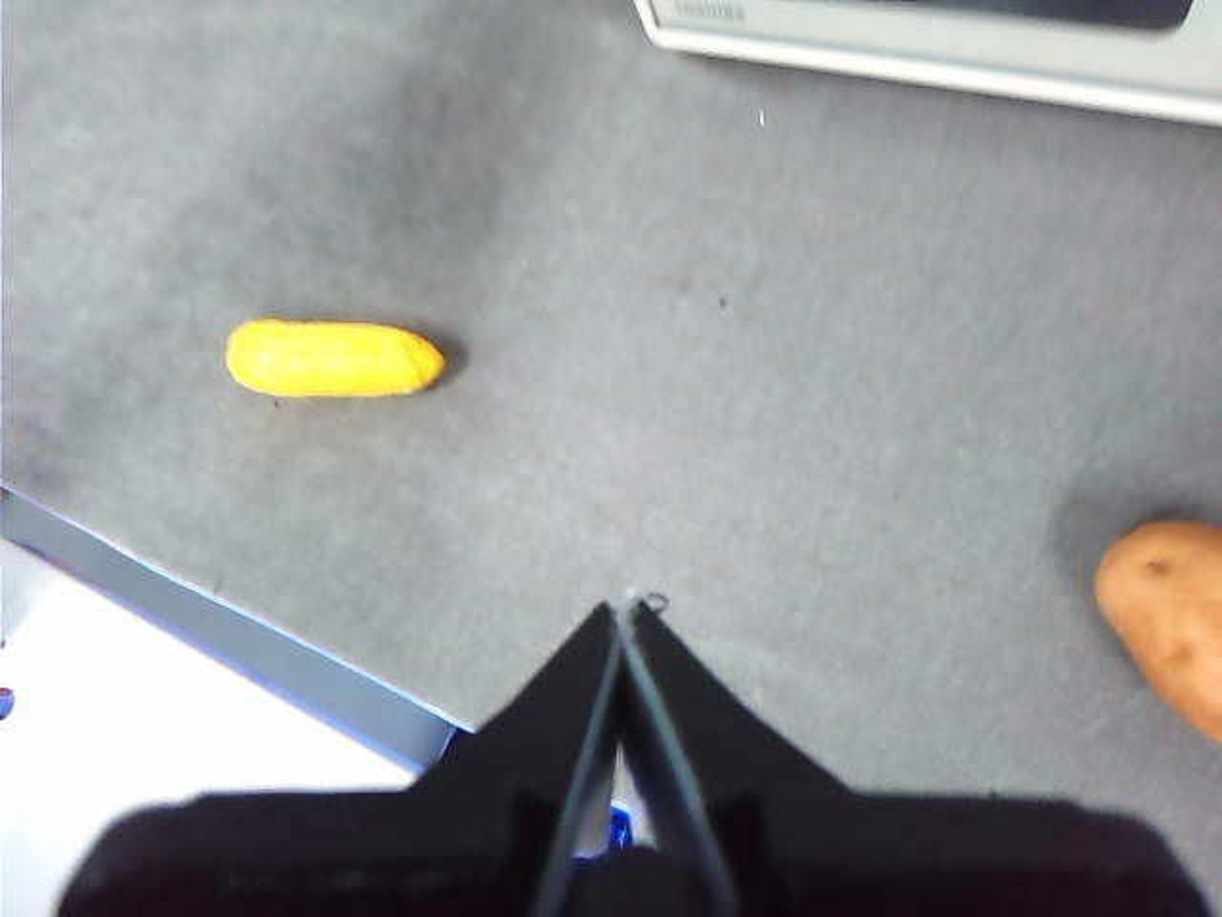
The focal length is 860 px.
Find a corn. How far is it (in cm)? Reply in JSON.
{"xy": [277, 358], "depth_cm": 48.2}
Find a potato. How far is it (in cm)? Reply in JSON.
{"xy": [1159, 574], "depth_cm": 32.2}
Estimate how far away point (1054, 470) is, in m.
0.39
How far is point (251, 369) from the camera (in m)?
0.49
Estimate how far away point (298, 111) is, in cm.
59.3
